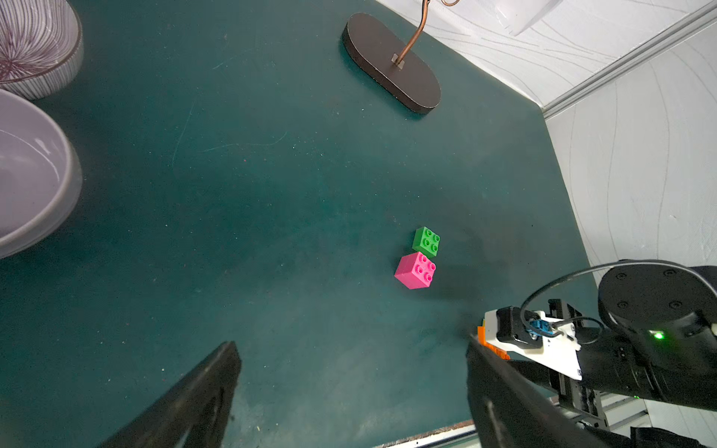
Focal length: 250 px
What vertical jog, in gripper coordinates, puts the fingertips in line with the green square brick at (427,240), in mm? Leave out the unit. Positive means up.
-104
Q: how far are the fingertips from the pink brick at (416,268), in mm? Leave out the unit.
233
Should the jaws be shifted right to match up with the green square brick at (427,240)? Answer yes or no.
Yes
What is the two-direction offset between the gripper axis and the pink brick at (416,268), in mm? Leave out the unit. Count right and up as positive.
(77, -108)
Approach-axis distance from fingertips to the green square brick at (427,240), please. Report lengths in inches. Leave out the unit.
9.7
